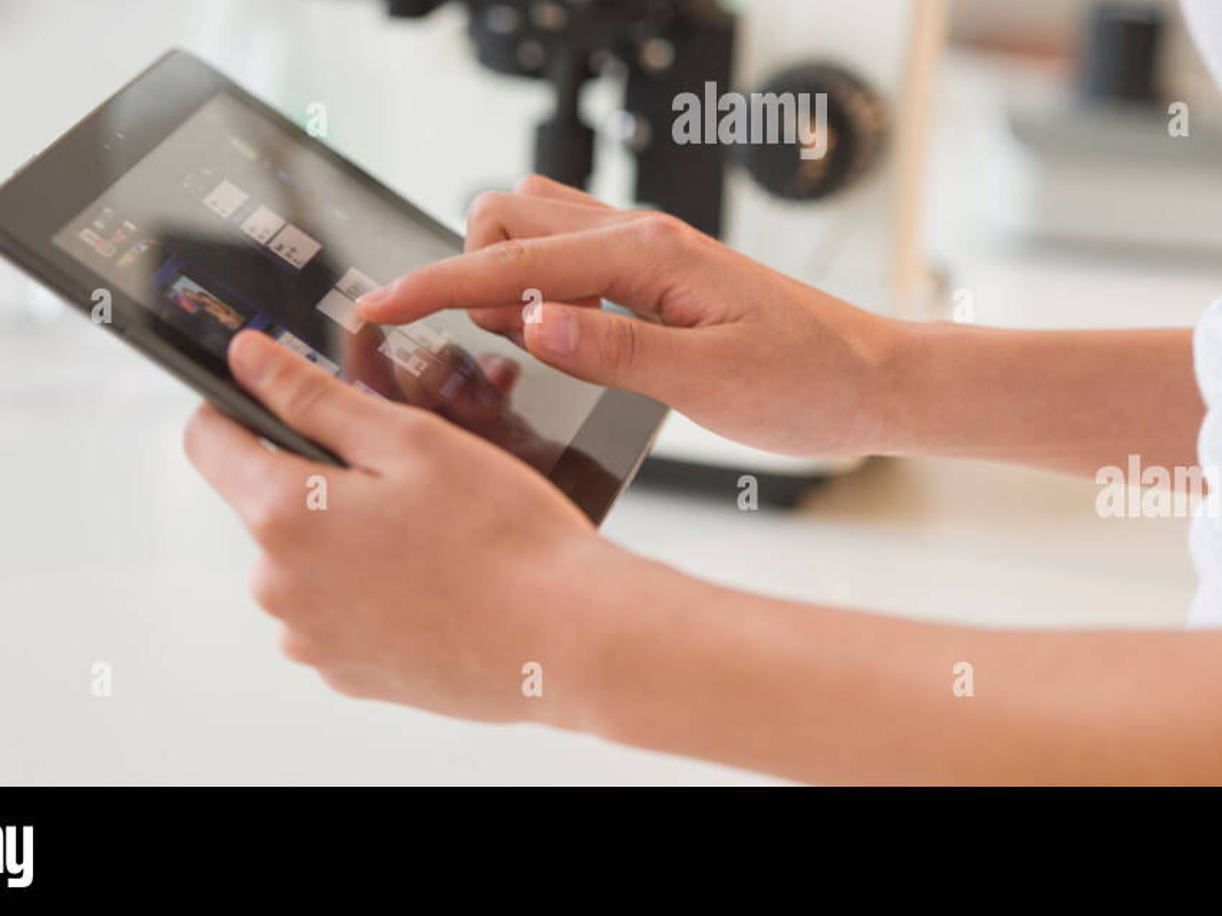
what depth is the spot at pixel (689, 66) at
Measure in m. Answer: 1.210
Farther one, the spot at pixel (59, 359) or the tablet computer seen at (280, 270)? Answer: spot at pixel (59, 359)
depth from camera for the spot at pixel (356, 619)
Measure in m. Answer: 0.755
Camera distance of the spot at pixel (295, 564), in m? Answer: 0.753
